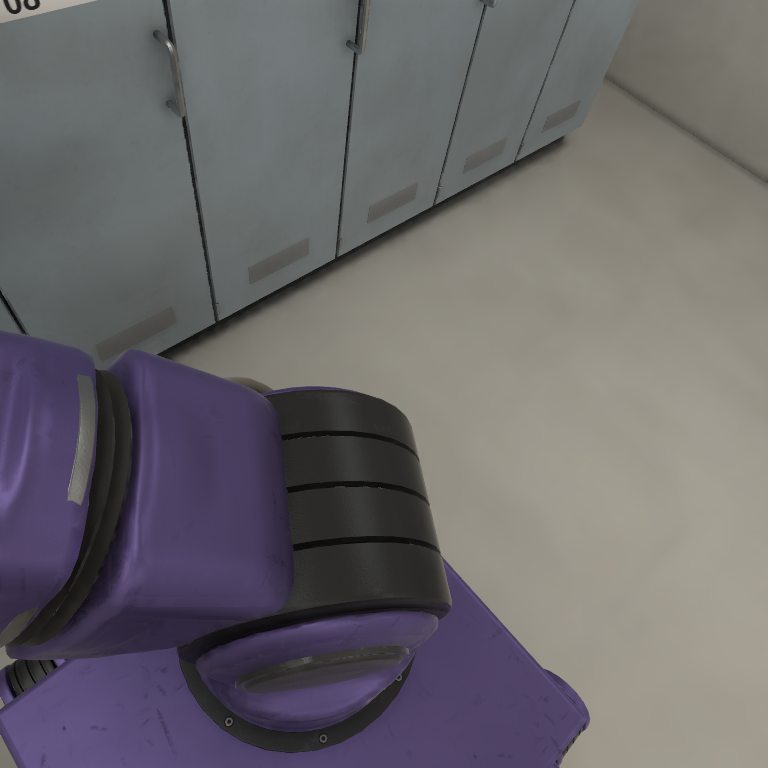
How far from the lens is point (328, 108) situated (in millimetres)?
1227

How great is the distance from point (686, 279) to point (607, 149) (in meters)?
0.645

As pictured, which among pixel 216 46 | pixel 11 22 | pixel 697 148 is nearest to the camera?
pixel 11 22

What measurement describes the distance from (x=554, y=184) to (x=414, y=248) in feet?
2.062

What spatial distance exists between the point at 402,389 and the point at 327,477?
52.14 inches

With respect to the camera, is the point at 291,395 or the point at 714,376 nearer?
the point at 291,395

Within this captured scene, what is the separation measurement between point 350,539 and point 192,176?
3.519 feet

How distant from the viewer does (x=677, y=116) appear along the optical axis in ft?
7.792

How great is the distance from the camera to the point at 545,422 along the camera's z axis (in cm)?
154.8

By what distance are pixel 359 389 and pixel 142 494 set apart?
4.469 ft

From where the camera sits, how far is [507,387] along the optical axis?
1592 millimetres

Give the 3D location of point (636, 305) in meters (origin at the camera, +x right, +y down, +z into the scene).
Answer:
(0.766, -0.238, 1.820)

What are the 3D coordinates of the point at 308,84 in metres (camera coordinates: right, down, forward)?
(-0.144, -0.572, 1.146)

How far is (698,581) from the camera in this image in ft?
4.500

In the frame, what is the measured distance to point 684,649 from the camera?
4.215 ft

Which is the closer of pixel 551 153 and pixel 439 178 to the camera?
pixel 439 178

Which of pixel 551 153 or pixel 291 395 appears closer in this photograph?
pixel 291 395

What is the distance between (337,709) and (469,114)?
1594 millimetres

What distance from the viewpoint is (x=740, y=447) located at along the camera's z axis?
1589mm

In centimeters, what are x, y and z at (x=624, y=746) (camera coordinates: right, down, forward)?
(46.8, 70.6, 116.9)

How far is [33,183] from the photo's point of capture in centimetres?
91.2

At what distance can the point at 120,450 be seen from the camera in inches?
6.62

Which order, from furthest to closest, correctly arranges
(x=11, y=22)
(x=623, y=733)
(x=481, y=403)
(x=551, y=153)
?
(x=551, y=153), (x=481, y=403), (x=623, y=733), (x=11, y=22)
